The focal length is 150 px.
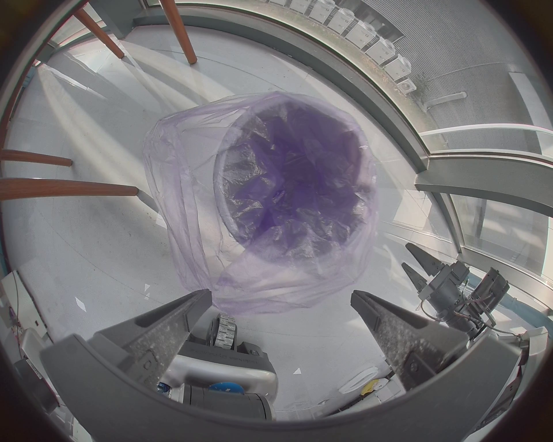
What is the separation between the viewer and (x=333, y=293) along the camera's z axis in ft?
1.771

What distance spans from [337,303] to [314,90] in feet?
2.623

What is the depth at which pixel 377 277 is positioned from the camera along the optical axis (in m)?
0.589

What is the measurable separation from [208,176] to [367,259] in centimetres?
63.4

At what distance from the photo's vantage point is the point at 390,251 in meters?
0.573

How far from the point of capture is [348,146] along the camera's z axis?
20.2 cm

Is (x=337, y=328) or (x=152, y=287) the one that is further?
(x=337, y=328)

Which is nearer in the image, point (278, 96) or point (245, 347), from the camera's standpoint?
point (278, 96)

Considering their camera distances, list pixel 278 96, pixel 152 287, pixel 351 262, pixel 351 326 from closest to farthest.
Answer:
pixel 278 96
pixel 152 287
pixel 351 262
pixel 351 326

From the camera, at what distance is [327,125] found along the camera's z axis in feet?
0.631

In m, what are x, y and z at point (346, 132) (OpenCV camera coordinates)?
(0.102, -0.129, 0.186)

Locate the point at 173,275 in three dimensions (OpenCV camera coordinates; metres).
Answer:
(-0.319, 0.170, 0.396)

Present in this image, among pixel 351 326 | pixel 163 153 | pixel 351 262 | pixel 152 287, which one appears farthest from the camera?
pixel 351 326

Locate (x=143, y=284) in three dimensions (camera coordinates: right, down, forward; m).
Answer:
(-0.449, 0.215, 0.377)

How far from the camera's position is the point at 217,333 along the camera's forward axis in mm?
351

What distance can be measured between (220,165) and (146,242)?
1.318ft

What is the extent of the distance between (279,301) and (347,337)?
1.890ft

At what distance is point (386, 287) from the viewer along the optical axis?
0.630 metres

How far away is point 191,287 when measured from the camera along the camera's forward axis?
413 millimetres

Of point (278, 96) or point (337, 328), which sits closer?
point (278, 96)

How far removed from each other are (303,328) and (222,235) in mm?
526

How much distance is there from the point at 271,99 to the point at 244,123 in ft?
0.148

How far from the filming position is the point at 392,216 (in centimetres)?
53.1
